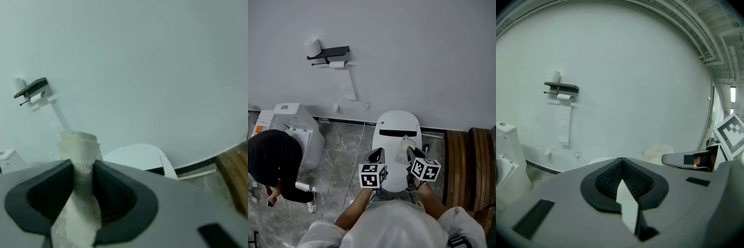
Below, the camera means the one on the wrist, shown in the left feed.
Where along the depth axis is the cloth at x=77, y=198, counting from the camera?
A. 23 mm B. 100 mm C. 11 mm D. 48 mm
B

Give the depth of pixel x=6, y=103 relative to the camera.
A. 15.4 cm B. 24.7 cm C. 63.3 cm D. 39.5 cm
C

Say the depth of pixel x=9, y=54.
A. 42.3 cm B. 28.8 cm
A

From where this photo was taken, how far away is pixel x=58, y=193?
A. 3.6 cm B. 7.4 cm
B

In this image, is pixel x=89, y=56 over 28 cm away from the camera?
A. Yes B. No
A

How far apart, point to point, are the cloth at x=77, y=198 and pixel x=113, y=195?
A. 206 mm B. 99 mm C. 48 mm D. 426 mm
C

